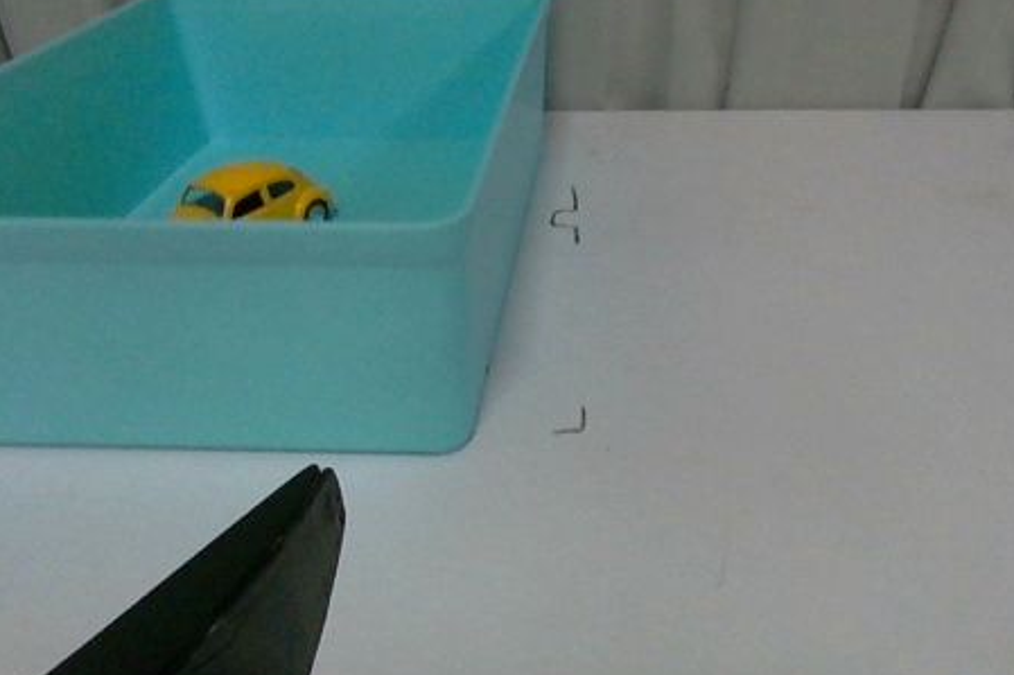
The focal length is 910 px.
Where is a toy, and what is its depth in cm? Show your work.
Location: (240, 190)
Endpoints: (186, 188), (326, 191)
Size in pixels = sqrt((326 - 186)^2 + (191 - 188)^2) = 140 px
True size ≈ 7.6 cm
Distance = focal length * true size / size in pixels = 910 * 7.6 / 140 = 49.4 cm
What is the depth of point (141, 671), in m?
0.068
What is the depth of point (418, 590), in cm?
29.8
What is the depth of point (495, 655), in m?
0.277
